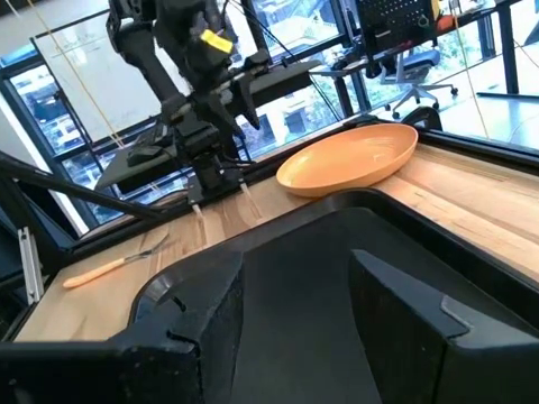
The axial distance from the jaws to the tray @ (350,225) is 34.5 centimetres.
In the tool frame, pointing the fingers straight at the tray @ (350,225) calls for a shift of 10.0 centimetres right and 14.1 centimetres down.
